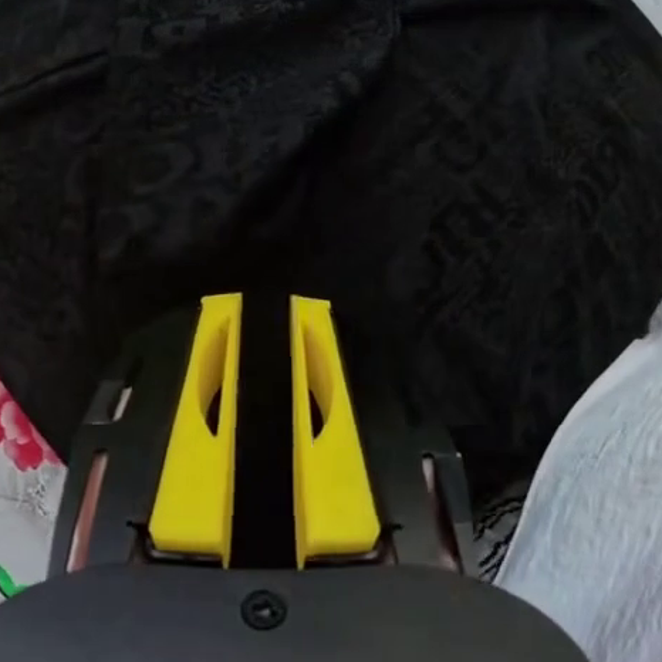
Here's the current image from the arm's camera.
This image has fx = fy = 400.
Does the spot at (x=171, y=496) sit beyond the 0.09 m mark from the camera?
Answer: No
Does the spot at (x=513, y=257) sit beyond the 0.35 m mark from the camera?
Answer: No
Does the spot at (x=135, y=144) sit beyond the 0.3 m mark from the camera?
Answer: No
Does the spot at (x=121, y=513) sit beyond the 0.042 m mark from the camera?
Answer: Yes
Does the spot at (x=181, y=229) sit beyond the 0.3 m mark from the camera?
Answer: No
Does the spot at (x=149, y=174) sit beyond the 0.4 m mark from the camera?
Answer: No
